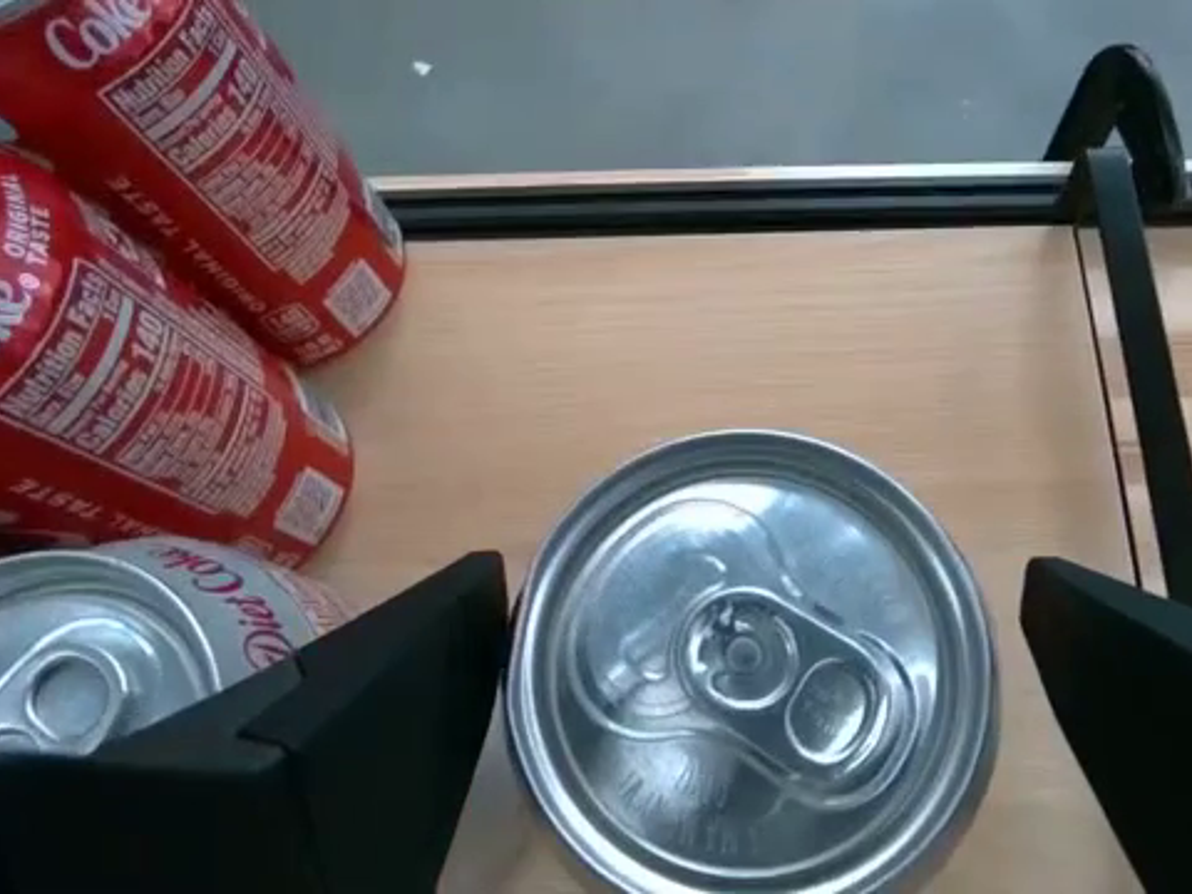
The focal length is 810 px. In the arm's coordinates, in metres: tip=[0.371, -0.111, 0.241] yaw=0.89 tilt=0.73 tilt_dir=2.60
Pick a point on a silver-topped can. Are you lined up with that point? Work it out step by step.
Silver-topped can: pixel (746, 659)
Spot straight below the gripper: (787, 586)
Error right in the image: about -0.005 m
Error up in the image: about -0.012 m
Image right, in the arm's axes = (cos(yaw), sin(yaw)) = (cos(0.89), sin(0.89)) = (0.629, 0.777)
Image up, in the arm's axes = (-sin(yaw), cos(yaw)) = (-0.777, 0.629)
Move = error right * image right + error up * image up = -0.005 * (0.629, 0.777) + (-0.012) * (-0.777, 0.629) = (0.006, -0.011) m
Goal = tip + move = (0.371, -0.111) + (0.006, -0.011) = (0.377, -0.122) m
Distance to move = sqrt(0.006^2 + (-0.011)^2) = 0.013 m
Lined up (within 0.02 m)? 0.013 < 0.02, so yes
